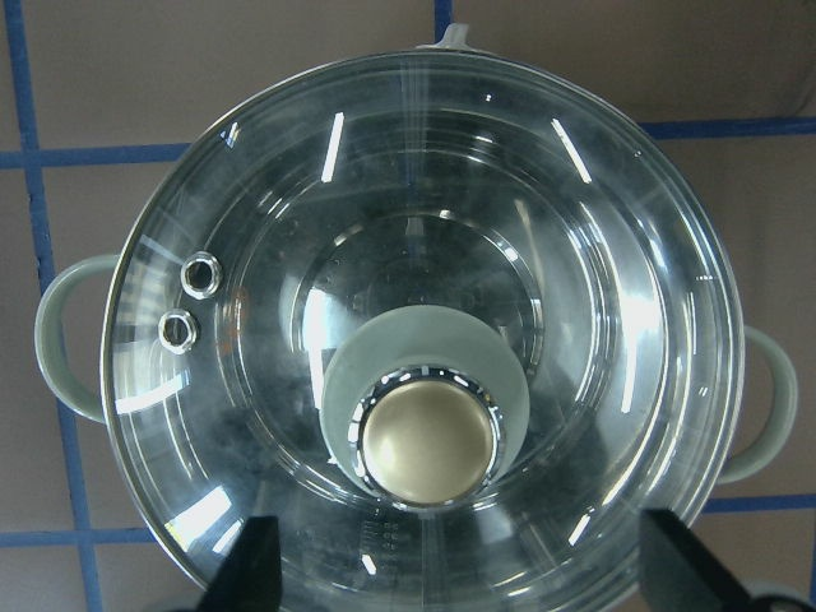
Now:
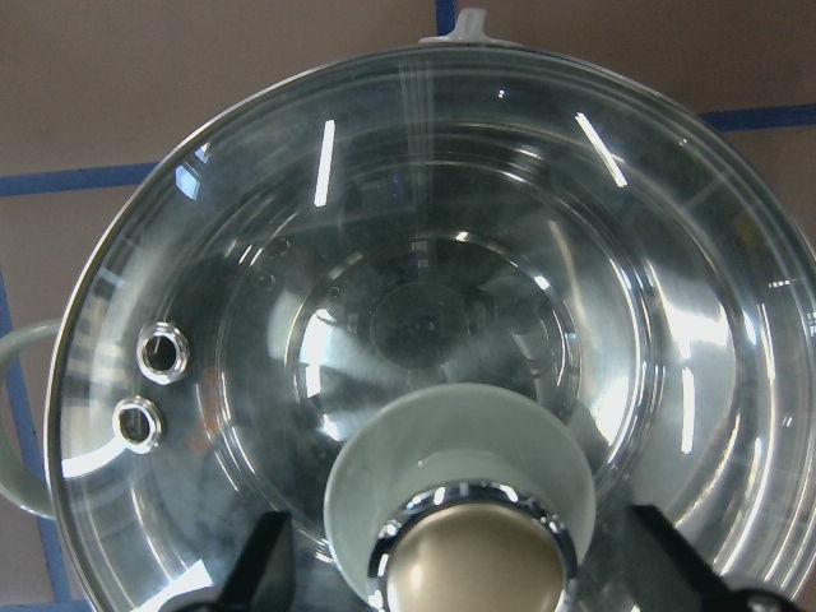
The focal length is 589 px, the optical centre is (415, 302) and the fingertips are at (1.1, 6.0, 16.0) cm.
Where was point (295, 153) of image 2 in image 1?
[311, 128]
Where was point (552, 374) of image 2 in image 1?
[520, 336]
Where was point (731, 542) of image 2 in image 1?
[646, 486]
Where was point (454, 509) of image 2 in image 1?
[417, 384]
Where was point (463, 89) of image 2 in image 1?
[452, 86]
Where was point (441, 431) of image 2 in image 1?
[411, 338]
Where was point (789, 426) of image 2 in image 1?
[704, 395]
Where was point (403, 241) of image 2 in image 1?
[396, 217]
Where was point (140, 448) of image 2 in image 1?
[178, 349]
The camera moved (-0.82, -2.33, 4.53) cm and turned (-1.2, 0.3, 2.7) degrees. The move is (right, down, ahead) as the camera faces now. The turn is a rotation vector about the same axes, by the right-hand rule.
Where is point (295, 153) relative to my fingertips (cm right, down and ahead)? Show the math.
In image 1: (311, 128)
Lens distortion: small
Without the rotation = (311, 128) rotated by (1.2, -0.3, -2.7) degrees = (299, 120)
Shift in y = 120 - 153 = -33 px
Pixels from centre = 120 - 302 = -182 px
Depth = (focal length * move down - pixels from centre * move ahead) / shift = (589 * (-2.33) - (-182) * 4.53) / (-33) = (-1372.37 - (-824.46)) / (-33) = -547.91 / (-33) = 16.6 cm
Right of the camera = (x - centre x) * depth / focal length = (295 - 415) * 16.6 / 589 = -3.4 cm
Down from the camera = (y - centre y) * depth / focal length = (153 - 302) * 16.6 / 589 = -4.2 cm
From the fingertips = (right, down, depth) - fingertips = (-3.4, -4.2, 16.6) - (1.1, 6.0, 16.0) = (-4.5, -10.2, 0.6) cm
Would closing now pinch that exact spot? no
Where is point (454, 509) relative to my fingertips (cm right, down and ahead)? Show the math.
In image 1: (417, 384)
Lens distortion: small
Without the rotation = (417, 384) rotated by (1.2, -0.3, -2.7) degrees = (417, 371)
Shift in y = 371 - 509 = -138 px
Pixels from centre = 371 - 302 = 69 px
Depth = (focal length * move down - pixels from centre * move ahead) / shift = (589 * (-2.33) - 69 * 4.53) / (-138) = (-1372.37 - 312.57) / (-138) = -1684.94 / (-138) = 12.2 cm
Right of the camera = (x - centre x) * depth / focal length = (454 - 415) * 12.2 / 589 = 0.8 cm
Down from the camera = (y - centre y) * depth / focal length = (509 - 302) * 12.2 / 589 = 4.3 cm
From the fingertips = (right, down, depth) - fingertips = (0.8, 4.3, 12.2) - (1.1, 6.0, 16.0) = (-0.3, -1.7, -3.8) cm
Would closing now pinch that exact spot? no
